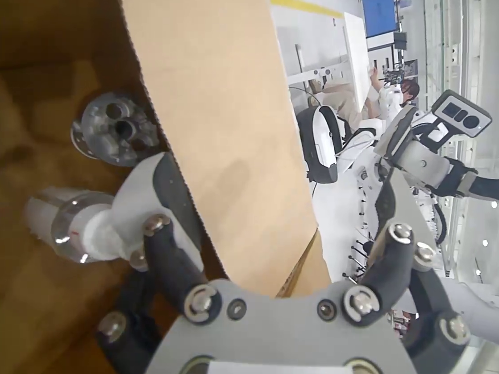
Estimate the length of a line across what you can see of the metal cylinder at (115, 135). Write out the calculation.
Real size ≈ 5.6 cm
Edges: (97, 158), (140, 107)
Size in pixels = √((140 − 97)² + (158 − 107)²) = 67 px
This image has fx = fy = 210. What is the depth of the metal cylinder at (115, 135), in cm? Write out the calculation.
Distance = focal length × real size / size in pixels = 210 × 5.6 / 67 = 17.6 cm
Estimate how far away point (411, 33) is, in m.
6.354
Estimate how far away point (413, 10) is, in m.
5.997
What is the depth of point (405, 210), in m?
0.091
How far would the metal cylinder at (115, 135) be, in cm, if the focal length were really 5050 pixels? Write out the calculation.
Distance = focal length × real size / size in pixels = 5050 × 5.6 / 67 = 422.1 cm
